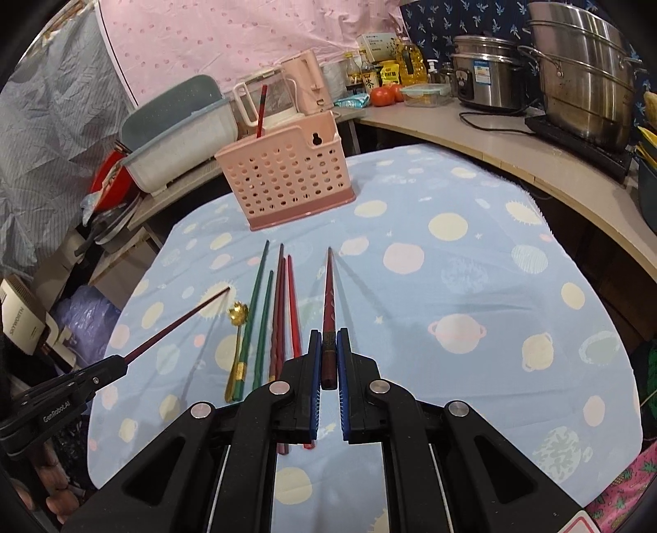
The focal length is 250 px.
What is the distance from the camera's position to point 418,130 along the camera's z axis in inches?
19.78

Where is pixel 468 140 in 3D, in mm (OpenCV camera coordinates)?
(282, -278, 413)

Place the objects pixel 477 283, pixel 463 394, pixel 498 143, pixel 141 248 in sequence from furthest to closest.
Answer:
pixel 141 248
pixel 498 143
pixel 477 283
pixel 463 394

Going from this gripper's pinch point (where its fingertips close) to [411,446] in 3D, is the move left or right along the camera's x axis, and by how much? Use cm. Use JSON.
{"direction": "right", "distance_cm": 1.8}

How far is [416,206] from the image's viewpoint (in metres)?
0.346

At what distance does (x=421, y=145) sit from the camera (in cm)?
52.3

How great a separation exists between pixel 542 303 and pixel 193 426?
284 millimetres

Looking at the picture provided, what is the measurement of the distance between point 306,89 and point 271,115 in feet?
0.569

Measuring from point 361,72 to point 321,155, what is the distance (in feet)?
2.904

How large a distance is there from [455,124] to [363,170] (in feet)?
0.993

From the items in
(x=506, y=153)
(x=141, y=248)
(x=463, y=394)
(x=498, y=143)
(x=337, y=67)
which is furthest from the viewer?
(x=337, y=67)

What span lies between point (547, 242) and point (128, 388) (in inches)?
23.23

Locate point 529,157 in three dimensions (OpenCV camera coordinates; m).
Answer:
(0.371, -0.221, 0.326)

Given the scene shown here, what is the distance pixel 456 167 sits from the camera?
0.406 meters

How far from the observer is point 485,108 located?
0.539m

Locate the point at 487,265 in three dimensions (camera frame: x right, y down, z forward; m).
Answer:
(0.171, -0.012, 0.242)

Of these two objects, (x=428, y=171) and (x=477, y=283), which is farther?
(x=428, y=171)

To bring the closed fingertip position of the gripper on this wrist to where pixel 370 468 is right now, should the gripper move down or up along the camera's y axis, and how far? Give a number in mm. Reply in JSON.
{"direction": "down", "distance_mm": 103}

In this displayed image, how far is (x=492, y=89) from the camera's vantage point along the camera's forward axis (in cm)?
47.5

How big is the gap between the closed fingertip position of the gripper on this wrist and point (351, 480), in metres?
0.113

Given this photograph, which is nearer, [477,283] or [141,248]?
[477,283]

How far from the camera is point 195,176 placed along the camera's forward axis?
645 mm

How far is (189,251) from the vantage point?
0.441 metres

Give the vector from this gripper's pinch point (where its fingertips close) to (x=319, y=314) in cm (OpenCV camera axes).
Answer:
(-1.3, 0.3, 13.1)

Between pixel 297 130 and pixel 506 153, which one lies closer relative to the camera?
pixel 297 130

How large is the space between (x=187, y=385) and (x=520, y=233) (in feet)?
1.444

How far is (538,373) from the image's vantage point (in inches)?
5.86
